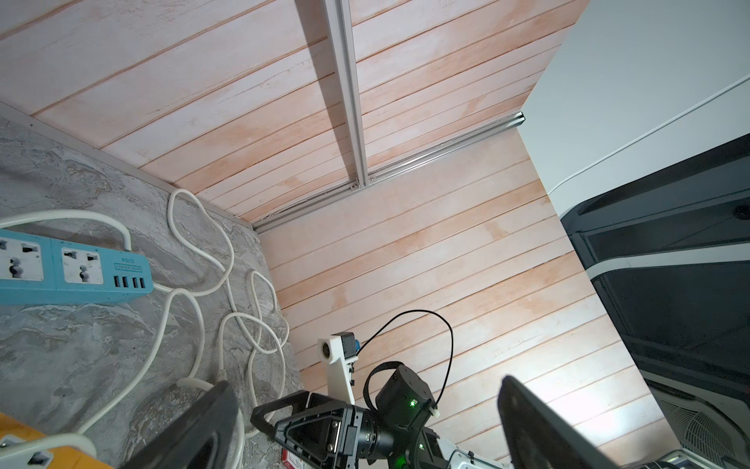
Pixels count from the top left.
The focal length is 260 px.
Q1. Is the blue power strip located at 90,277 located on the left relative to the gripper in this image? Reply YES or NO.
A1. YES

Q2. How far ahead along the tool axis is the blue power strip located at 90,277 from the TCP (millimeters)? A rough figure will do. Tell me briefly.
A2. Around 155 mm to go.

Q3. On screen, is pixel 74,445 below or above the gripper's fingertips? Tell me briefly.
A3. Pixel 74,445 appears below the gripper's fingertips in the picture.

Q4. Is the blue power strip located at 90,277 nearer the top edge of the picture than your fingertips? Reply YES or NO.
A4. YES.

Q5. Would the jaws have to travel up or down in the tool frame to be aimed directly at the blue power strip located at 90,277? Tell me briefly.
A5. Move the gripper down.

